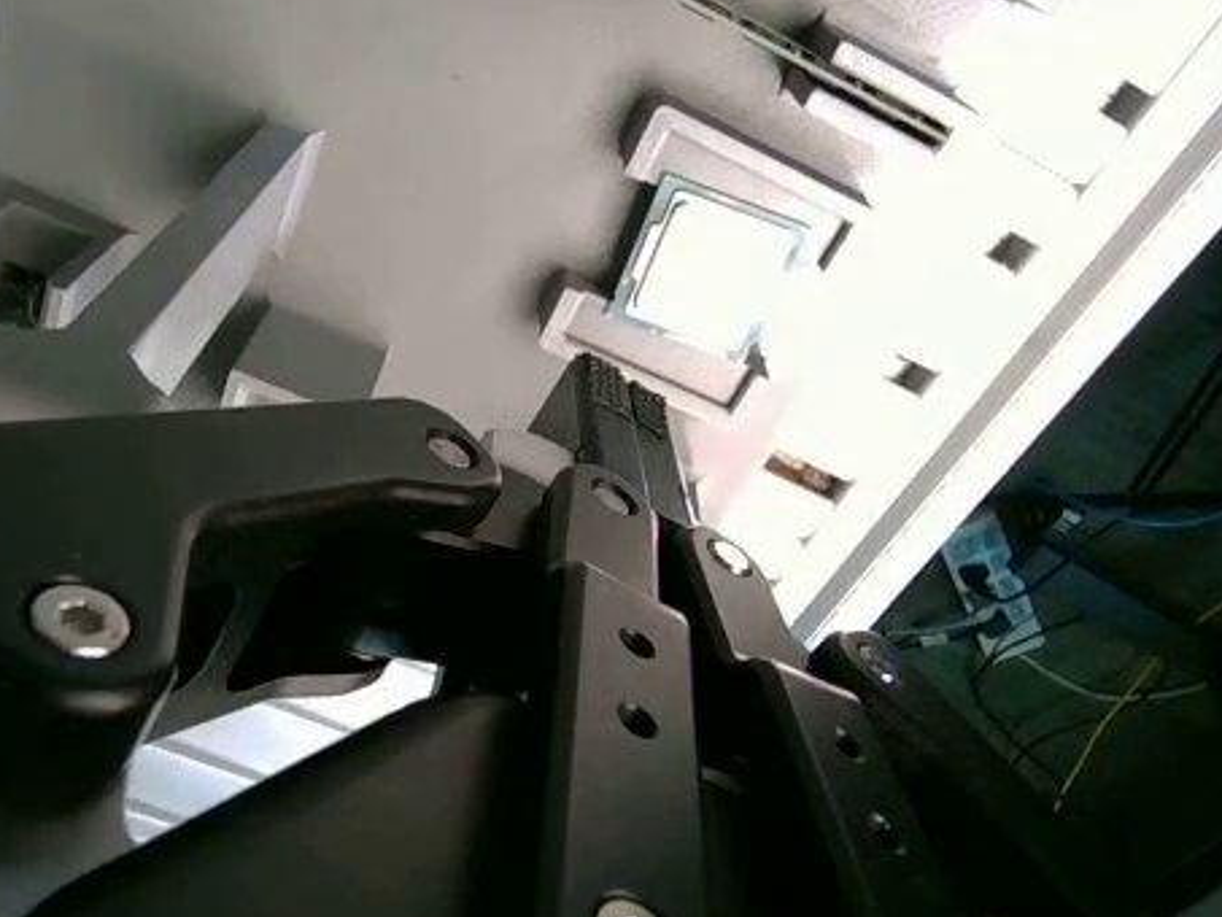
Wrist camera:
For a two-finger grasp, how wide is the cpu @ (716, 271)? 0.037 meters
